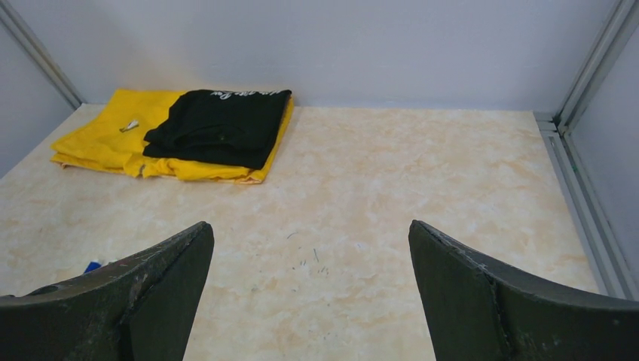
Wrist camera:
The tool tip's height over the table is 31.5 centimetres.
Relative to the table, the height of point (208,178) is 1.9 centimetres.
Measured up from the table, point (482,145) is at 0.0 centimetres.
